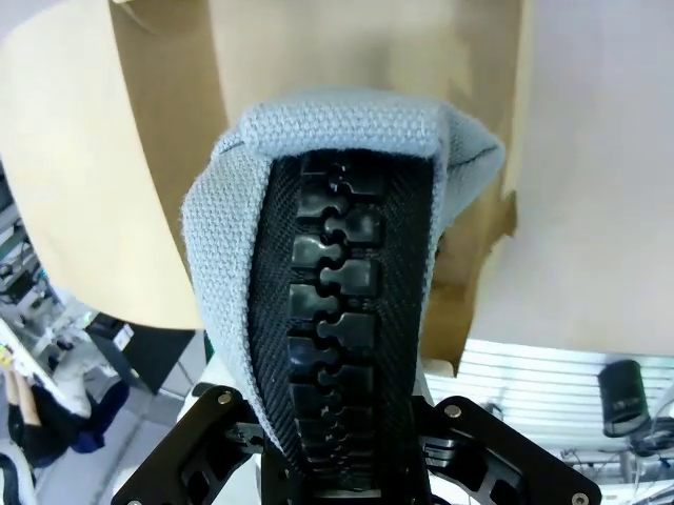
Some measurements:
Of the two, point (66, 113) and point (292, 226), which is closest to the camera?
Point (292, 226).
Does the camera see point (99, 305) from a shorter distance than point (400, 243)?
No.
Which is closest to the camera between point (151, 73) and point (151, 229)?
Point (151, 73).
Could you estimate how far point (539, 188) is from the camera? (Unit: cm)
22.3cm.
